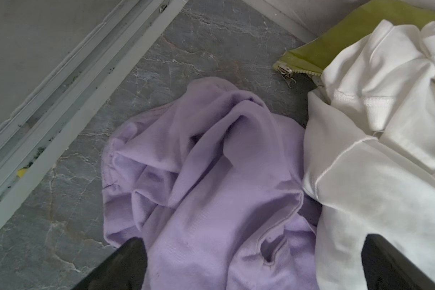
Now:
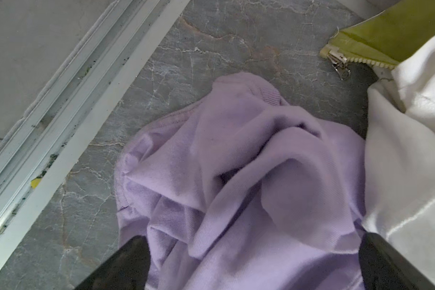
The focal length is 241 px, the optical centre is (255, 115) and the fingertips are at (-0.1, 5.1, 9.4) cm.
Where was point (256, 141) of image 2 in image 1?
[220, 111]
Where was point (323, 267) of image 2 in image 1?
[270, 208]
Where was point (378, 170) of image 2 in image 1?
[311, 144]
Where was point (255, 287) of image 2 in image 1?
[219, 224]
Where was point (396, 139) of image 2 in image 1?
[322, 122]
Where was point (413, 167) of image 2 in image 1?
[331, 137]
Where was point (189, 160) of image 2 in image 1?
[168, 138]
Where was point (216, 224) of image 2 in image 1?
[190, 175]
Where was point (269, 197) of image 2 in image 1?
[228, 147]
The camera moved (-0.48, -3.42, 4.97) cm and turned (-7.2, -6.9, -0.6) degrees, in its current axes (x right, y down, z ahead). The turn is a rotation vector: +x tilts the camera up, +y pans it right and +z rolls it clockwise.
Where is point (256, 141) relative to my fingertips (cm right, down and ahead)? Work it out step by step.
Match in image 1: (220, 111)
Lens distortion: small
Without the rotation = (220, 111) rotated by (7.2, 6.9, 0.6) degrees = (249, 80)
Disparity in y = 80 - 141 = -61 px
Pixels from centre = 80 - 115 = -35 px
Depth = (focal length * move down - pixels from centre * move ahead) / disparity = (241 * (-3.42) - (-35) * 4.97) / (-61) = (-824.22 - (-173.95)) / (-61) = -650.27 / (-61) = 10.7 cm
Right of the camera = (x - centre x) * depth / focal length = (256 - 255) * 10.7 / 241 = 0.0 cm
Down from the camera = (y - centre y) * depth / focal length = (141 - 115) * 10.7 / 241 = 1.2 cm
Offset = (right, down, depth) - fingertips = (0.0, 1.2, 10.7) - (-0.1, 5.1, 9.4) = (0.1, -3.9, 1.3) cm
Would the fingertips close on that exact spot? no
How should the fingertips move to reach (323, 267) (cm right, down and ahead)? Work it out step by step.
Match in image 1: (270, 208)
Lens distortion: small
Without the rotation = (270, 208) rotated by (7.2, 6.9, 0.6) degrees = (298, 176)
Disparity in y = 176 - 267 = -91 px
Pixels from centre = 176 - 115 = 61 px
Depth = (focal length * move down - pixels from centre * move ahead) / disparity = (241 * (-3.42) - 61 * 4.97) / (-91) = (-824.22 - 303.17) / (-91) = -1127.39 / (-91) = 12.4 cm
Right of the camera ~ 3.5 cm
Down from the camera ~ 7.4 cm
Offset = (right, down, depth) - fingertips = (3.5, 7.4, 12.4) - (-0.1, 5.1, 9.4) = (3.6, 2.3, 3.0) cm
Would the fingertips close on that exact spot? no
